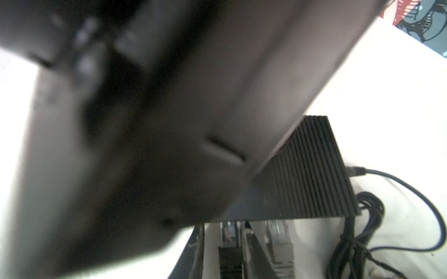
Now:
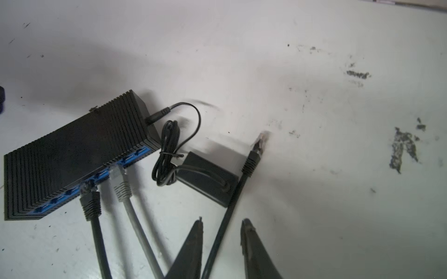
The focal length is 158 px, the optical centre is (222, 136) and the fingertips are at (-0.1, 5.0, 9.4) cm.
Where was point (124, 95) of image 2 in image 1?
[317, 118]
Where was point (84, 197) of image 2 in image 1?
[225, 250]
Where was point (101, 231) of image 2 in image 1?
out of view
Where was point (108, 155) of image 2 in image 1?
[289, 206]
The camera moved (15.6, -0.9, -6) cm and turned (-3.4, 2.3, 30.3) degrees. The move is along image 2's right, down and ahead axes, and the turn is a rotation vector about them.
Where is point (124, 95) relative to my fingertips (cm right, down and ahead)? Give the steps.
Match in image 1: (317, 118)
Lens distortion: small
With the camera's turn undone = (317, 118) rotated by (3.4, -2.3, -30.3) degrees = (286, 65)
Parallax in x = 286 − 124 = 162 px
Pixels from centre = 286 − 222 = 64 px
Depth = (focal length × move right − pixels from centre × move ahead) / parallax = (158 × 15.6 − 64 × (-6)) / 162 = (2464.8 − (-384)) / 162 = 2848.8 / 162 = 17.6 cm
Right of the camera ≈ -11.0 cm
Down from the camera ≈ -4.3 cm
From the fingertips = (right, down, depth) − fingertips = (-11.0, -4.3, 17.6) − (-0.1, 5.0, 9.4) = (-10.9, -9.3, 8.2) cm
Would closing now pinch that exact spot? no
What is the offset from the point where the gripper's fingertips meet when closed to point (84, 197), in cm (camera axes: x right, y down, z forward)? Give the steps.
Match in image 1: (225, 250)
Lens distortion: small
With the camera's turn undone = (225, 250) rotated by (3.4, -2.3, -30.3) degrees = (271, 221)
Parallax in x = 271 − 84 = 187 px
Pixels from centre = 271 − 222 = 49 px
Depth = (focal length × move right − pixels from centre × move ahead) / parallax = (158 × 15.6 − 49 × (-6)) / 187 = (2464.8 − (-294)) / 187 = 2758.8 / 187 = 14.8 cm
Right of the camera ≈ -13.1 cm
Down from the camera ≈ 5.3 cm
From the fingertips = (right, down, depth) − fingertips = (-13.1, 5.3, 14.8) − (-0.1, 5.0, 9.4) = (-13.0, 0.3, 5.4) cm
Would closing now pinch that exact spot? no
